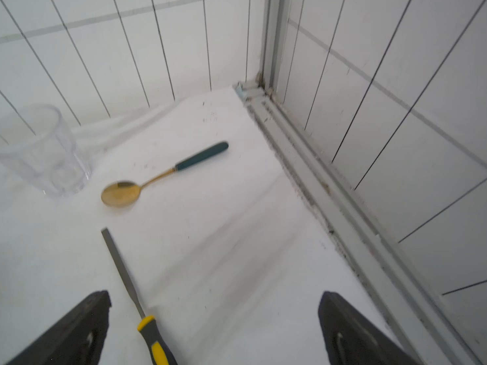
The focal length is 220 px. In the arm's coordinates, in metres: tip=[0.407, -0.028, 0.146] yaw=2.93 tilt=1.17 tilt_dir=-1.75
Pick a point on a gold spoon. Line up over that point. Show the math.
Gold spoon: pixel (121, 193)
Going straight down, the gripper lands at: (228, 342)
Offset right in the image ≈ -0.135 m
Offset up in the image ≈ 0.147 m
Image right, in the arm's axes = (cos(yaw), sin(yaw)) = (cos(2.93), sin(2.93)) = (-0.978, 0.210)
Image up, in the arm's axes = (-sin(yaw), cos(yaw)) = (-0.210, -0.978)
Move = offset right · image right + offset up · image up = -0.135 · (-0.978, 0.210) + 0.147 · (-0.210, -0.978) = (0.101, -0.172) m
Goal = tip + move = (0.407, -0.028) + (0.101, -0.172) = (0.508, -0.200) m
Distance to move = √(0.101² + (-0.172)²) = 0.199 m
Lined up before moving (within 0.02 m)? 0.199 ≥ 0.02, so no
